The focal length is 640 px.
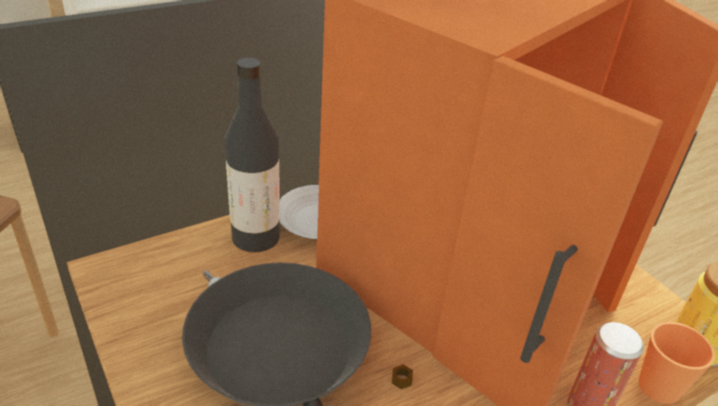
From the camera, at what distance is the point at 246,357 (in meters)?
0.833

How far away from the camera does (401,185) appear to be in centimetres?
76.5

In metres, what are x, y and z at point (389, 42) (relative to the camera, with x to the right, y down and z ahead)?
(0.033, -0.170, 0.684)

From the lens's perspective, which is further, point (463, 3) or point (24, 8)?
point (24, 8)

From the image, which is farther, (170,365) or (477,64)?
(170,365)

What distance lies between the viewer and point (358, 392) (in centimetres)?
80.7

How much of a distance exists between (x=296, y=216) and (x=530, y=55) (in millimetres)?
446

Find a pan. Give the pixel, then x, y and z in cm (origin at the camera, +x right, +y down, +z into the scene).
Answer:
(277,335), at (-11.0, 17.8, 86.6)

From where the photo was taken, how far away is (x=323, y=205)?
34.98 inches

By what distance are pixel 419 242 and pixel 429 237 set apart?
2.1cm

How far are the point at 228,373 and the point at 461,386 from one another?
0.976 feet

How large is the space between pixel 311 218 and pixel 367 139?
32.7 centimetres

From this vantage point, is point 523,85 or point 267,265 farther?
point 267,265

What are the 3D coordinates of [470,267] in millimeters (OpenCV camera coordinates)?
(127, 74, 734)

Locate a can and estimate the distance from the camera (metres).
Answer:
(606,366), 0.726 metres

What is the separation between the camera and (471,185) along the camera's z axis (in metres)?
0.682

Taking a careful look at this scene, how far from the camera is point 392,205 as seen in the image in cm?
79.2

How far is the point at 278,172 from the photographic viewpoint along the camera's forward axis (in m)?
0.945

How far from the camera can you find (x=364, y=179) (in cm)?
80.7
